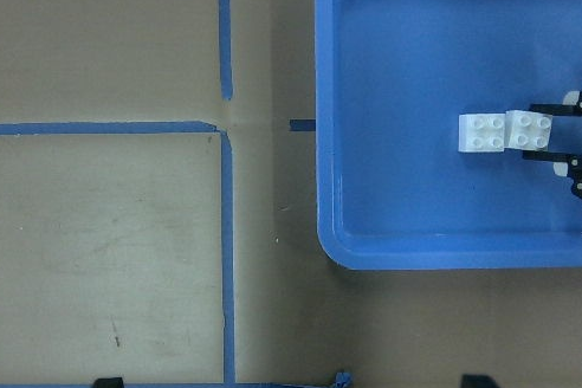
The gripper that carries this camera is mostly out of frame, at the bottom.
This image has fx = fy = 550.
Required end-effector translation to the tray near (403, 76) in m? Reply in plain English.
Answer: Along the gripper's own axes, the tray is offset from the fingertips by 0.117 meters to the right, 0.116 meters up and 0.336 meters forward.
